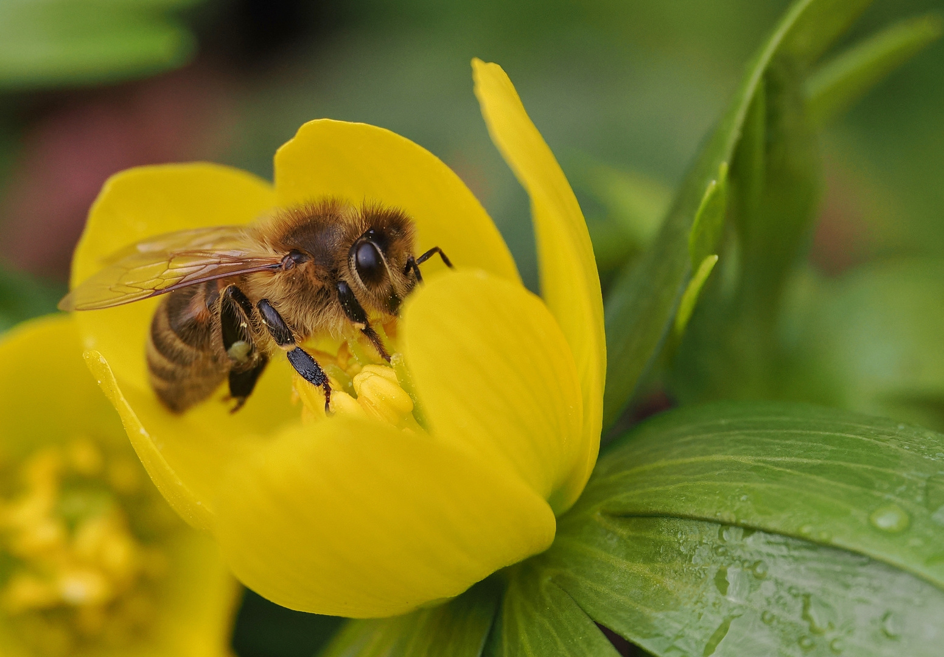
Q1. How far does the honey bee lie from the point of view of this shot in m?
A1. Close to 0.062 m.

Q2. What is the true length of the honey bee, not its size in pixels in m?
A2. Best guess, 0.017 m.

